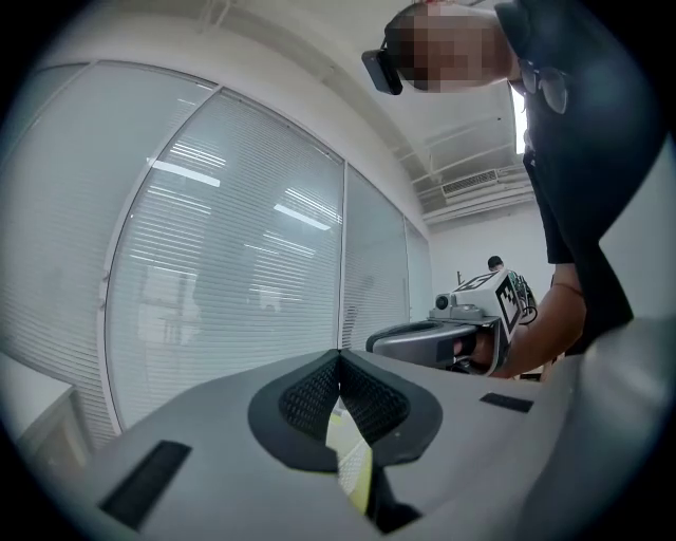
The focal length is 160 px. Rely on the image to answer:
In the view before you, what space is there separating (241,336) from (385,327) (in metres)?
1.048

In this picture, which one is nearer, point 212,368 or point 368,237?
point 212,368

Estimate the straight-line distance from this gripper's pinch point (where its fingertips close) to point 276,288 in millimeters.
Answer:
663

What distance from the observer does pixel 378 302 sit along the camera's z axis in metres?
1.213

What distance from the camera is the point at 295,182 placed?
83.1 centimetres

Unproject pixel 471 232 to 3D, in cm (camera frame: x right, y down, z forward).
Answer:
(222.5, -67.0, 218.5)

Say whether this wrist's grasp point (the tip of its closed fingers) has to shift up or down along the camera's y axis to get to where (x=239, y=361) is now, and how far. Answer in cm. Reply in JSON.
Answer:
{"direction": "down", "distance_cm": 31.6}

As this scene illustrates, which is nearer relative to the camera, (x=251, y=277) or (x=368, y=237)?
(x=251, y=277)

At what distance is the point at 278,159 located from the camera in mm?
766

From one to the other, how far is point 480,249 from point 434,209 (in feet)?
3.455

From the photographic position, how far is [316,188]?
0.931 m

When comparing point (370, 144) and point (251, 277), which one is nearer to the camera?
point (251, 277)

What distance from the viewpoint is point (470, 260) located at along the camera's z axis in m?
2.137

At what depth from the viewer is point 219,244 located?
0.552 metres

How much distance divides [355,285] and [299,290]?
40.8cm

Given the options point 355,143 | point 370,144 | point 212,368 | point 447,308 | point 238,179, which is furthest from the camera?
point 370,144

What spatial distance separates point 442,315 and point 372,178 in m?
1.646

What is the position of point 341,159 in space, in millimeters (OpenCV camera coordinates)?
(22, -941, 1152)

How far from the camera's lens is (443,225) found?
2.516 meters

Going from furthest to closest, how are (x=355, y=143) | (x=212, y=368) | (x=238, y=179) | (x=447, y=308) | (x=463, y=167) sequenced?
(x=463, y=167), (x=355, y=143), (x=238, y=179), (x=212, y=368), (x=447, y=308)

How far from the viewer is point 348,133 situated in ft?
4.285

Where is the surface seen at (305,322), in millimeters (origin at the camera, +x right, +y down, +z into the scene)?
(-170, 256, 785)

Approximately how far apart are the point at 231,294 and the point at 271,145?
33.51 inches

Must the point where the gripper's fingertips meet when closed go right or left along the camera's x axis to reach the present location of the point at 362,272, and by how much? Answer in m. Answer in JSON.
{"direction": "right", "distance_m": 0.161}

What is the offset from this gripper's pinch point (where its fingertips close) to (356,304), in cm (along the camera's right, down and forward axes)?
(10.7, 16.0, 92.9)

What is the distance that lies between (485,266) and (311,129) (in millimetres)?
2877

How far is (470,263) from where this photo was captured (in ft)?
6.986
